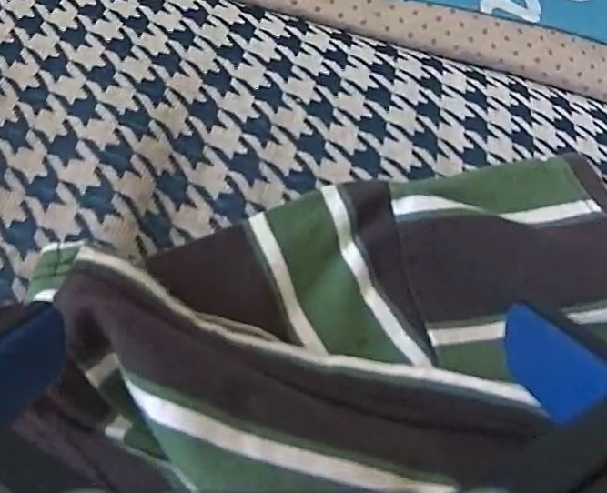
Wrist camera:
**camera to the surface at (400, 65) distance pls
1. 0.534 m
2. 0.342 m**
2

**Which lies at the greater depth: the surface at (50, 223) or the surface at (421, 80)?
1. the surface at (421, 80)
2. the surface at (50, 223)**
1

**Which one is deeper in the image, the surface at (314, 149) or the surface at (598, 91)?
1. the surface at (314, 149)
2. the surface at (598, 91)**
2

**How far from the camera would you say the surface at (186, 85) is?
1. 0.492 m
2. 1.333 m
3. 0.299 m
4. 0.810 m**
3

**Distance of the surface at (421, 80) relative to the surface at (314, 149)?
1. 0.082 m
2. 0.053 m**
1

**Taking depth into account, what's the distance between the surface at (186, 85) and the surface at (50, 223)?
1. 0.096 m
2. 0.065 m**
1

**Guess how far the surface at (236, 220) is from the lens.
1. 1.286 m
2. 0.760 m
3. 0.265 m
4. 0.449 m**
3

